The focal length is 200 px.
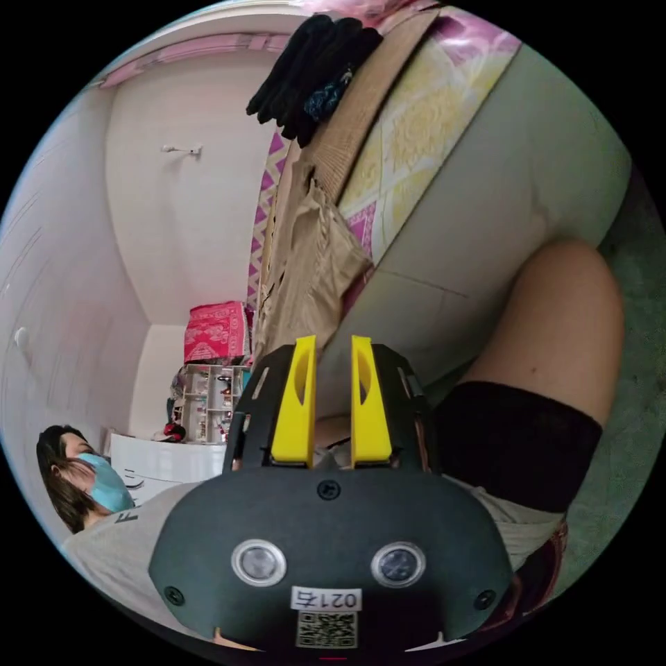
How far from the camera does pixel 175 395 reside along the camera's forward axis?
3952 millimetres
